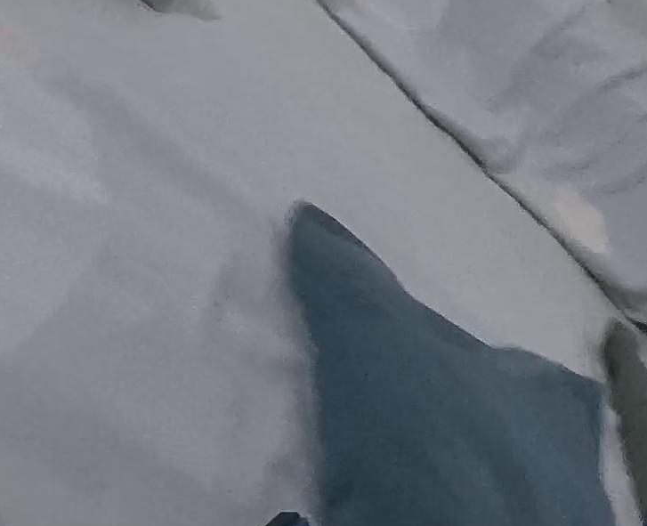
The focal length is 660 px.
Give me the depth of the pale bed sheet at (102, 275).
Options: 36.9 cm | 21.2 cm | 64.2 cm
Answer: 21.2 cm
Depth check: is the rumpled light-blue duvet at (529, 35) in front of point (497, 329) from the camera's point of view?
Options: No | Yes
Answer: No
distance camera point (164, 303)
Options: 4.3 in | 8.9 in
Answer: 8.9 in
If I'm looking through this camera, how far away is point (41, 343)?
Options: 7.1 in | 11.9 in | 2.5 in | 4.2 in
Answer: 7.1 in
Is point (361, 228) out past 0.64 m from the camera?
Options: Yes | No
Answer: No
